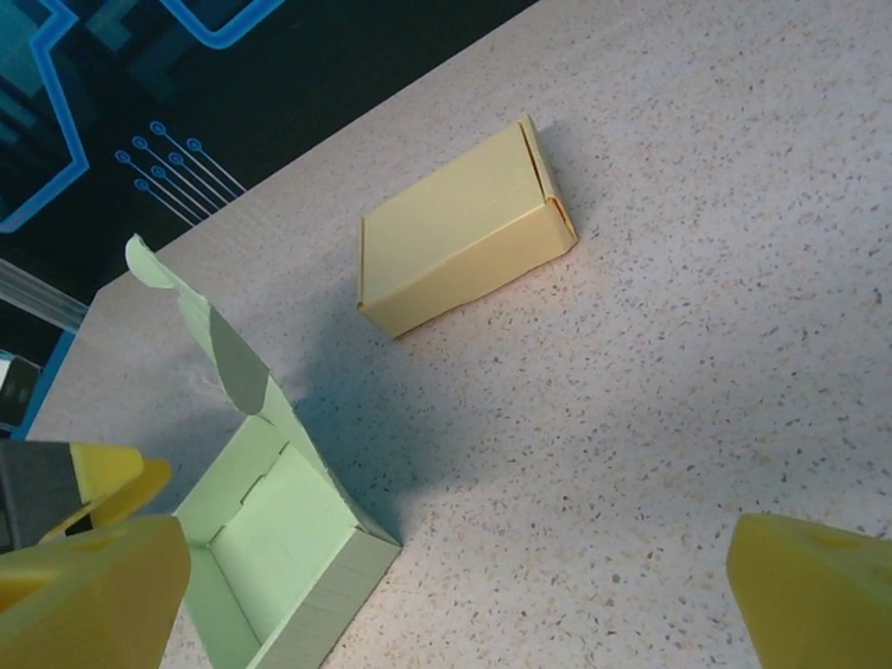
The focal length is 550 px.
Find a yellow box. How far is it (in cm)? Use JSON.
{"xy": [460, 230], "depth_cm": 35.6}
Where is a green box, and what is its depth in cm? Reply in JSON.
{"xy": [272, 537], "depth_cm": 36.9}
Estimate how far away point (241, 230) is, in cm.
67.5
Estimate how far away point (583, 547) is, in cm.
25.2
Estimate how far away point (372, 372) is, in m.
0.40
